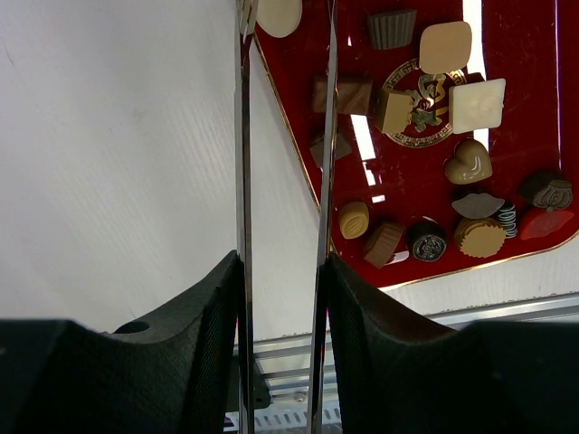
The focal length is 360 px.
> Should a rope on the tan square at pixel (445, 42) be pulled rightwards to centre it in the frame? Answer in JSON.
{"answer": "no"}
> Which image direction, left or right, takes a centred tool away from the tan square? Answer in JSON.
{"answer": "left"}
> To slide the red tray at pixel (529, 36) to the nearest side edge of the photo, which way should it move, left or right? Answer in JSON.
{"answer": "right"}
